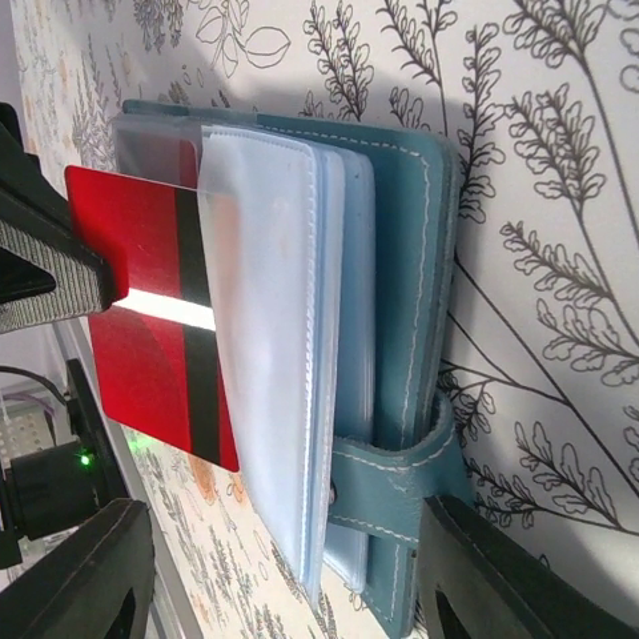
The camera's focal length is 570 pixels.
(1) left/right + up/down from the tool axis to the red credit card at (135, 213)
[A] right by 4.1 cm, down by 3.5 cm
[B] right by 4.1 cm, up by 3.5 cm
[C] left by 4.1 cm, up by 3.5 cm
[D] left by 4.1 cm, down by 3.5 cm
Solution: [C] left by 4.1 cm, up by 3.5 cm
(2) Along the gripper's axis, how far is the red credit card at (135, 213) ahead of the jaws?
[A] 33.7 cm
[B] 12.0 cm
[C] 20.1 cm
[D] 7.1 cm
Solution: [D] 7.1 cm
